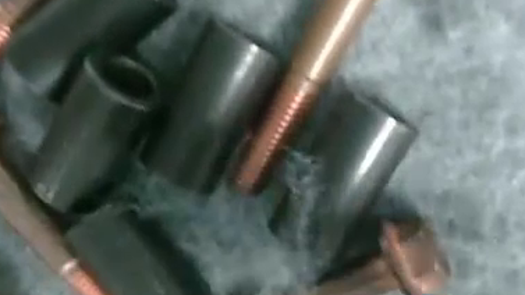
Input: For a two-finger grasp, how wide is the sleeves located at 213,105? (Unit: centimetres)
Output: 1.6 cm
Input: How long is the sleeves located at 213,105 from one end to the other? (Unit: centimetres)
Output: 3.3 cm
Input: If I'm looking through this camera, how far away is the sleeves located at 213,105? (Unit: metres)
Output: 0.126 m
